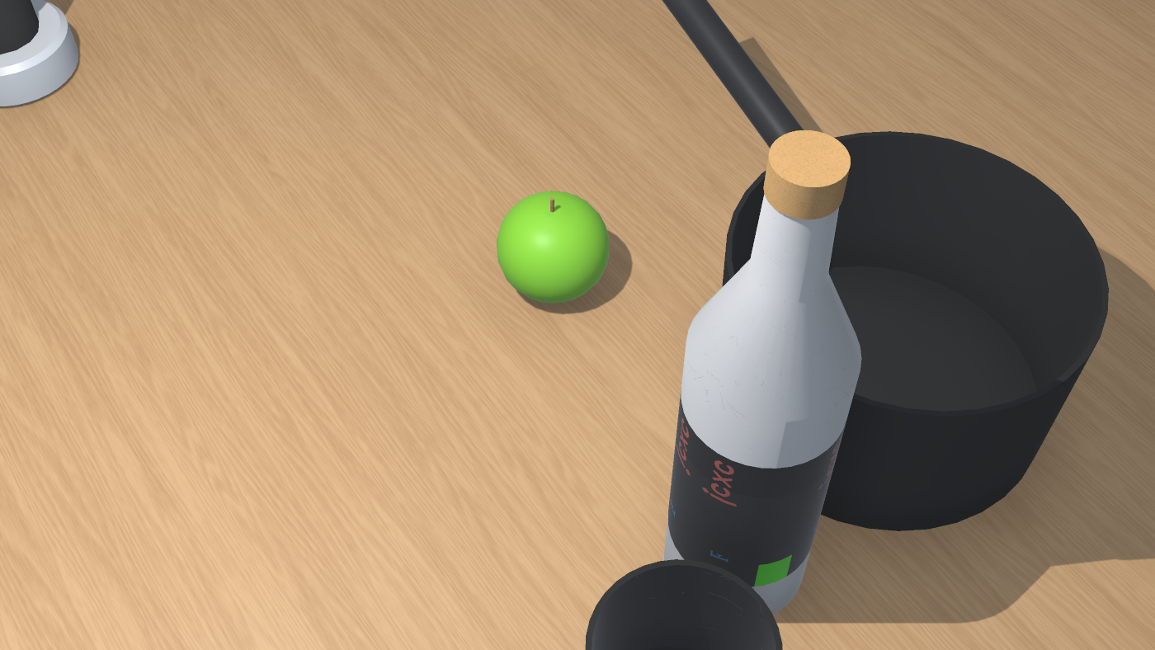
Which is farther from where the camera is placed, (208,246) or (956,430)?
(208,246)

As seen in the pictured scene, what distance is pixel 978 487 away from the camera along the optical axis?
2.329 ft

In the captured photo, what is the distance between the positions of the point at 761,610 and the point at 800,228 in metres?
0.20

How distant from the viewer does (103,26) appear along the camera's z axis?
100.6 cm

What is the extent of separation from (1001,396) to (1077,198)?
18.7cm

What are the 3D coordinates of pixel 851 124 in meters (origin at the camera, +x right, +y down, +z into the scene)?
(0.194, -0.142, 0.940)

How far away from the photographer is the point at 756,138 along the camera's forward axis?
93.0 cm

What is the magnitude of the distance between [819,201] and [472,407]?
0.35 meters

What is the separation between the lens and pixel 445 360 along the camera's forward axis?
808 mm

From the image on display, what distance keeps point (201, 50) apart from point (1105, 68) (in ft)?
2.19

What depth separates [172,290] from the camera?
84.3cm

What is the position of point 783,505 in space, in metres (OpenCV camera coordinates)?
(0.094, 0.082, 0.609)

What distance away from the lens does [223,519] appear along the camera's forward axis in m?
0.74

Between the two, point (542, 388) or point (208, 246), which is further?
point (208, 246)

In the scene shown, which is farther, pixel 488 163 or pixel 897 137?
pixel 488 163

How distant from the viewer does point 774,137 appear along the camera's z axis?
0.77m

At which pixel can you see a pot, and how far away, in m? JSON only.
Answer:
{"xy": [933, 307], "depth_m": 0.830}

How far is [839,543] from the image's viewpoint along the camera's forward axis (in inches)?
28.73
